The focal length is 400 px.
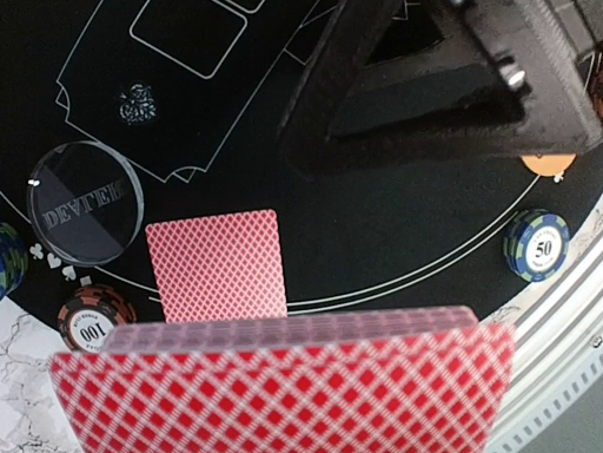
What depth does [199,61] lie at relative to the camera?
0.531 ft

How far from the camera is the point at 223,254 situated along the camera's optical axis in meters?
0.187

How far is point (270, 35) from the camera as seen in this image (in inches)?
6.38

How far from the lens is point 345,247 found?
0.193 meters

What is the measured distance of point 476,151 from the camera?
8.6 centimetres

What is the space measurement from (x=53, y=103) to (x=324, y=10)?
13.3cm

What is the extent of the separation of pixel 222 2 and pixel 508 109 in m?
0.133

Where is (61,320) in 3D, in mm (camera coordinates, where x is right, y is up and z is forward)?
(-119, -46, 170)

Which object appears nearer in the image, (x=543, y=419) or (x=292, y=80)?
(x=292, y=80)

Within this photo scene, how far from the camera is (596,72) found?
17.9 centimetres

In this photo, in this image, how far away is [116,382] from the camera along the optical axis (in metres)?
0.043

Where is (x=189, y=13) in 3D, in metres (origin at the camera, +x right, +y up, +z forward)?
(-0.049, 0.095, 0.155)

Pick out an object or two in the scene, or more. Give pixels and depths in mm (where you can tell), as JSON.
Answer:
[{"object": "clear disc", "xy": [85, 203]}, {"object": "mat", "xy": [28, 63], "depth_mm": 150}]

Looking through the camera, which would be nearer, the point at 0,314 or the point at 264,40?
the point at 264,40

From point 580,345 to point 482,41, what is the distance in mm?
275

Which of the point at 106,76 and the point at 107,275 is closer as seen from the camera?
the point at 106,76

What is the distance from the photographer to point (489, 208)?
19.6 centimetres

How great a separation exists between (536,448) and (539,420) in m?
0.041
